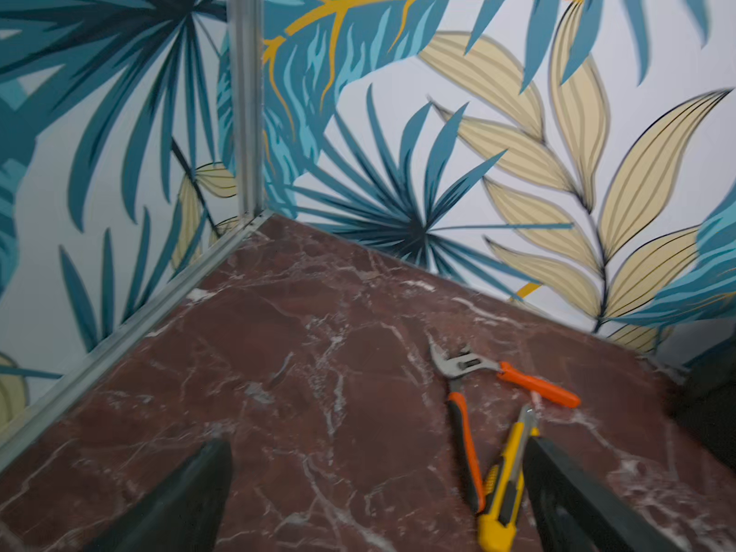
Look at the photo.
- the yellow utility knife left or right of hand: right
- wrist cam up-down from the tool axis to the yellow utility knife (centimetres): 22 down
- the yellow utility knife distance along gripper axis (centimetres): 12
